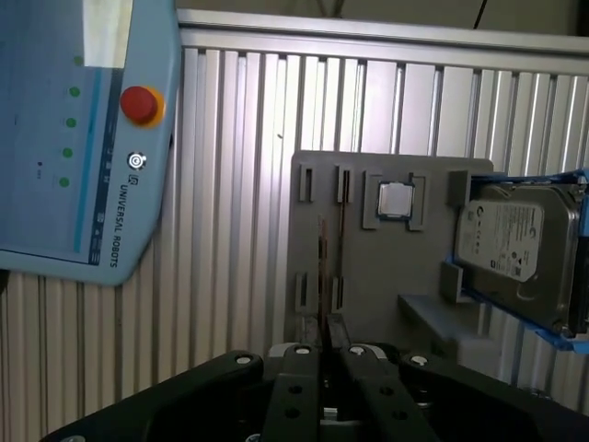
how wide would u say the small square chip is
about 33 millimetres

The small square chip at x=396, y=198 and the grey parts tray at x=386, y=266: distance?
about 72 millimetres

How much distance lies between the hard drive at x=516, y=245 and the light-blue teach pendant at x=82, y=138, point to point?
about 385 millimetres

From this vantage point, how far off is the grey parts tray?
about 377 millimetres

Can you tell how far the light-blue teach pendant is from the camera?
about 334 millimetres

